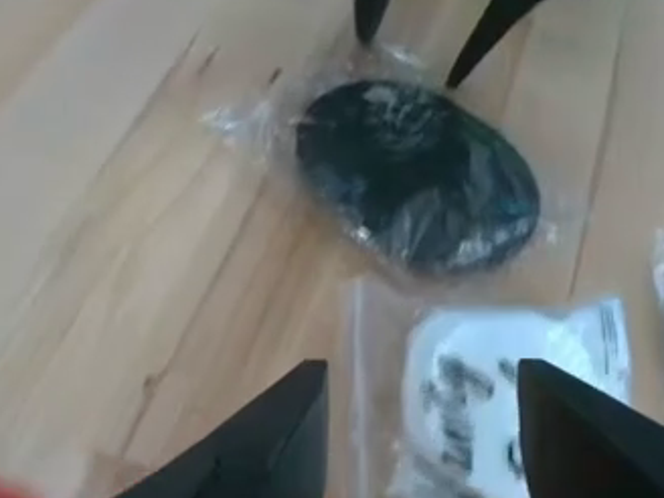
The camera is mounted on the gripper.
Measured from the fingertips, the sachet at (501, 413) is 88 millimetres away.
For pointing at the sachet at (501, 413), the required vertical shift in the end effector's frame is down.
